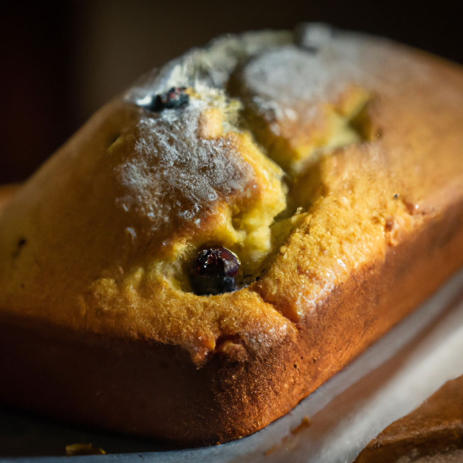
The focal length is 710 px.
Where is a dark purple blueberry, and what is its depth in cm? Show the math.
Location: (214, 271)
Opposite edges: (198, 294), (230, 251)
Size in the image = √((230 − 198)² + (294 − 251)²) = 54 px
Actual size ≈ 1.2 cm
Depth = focal length × actual size / size in the image = 710 × 1.2 / 54 = 15.8 cm
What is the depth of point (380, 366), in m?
0.179
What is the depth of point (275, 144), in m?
0.179
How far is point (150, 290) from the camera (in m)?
0.158
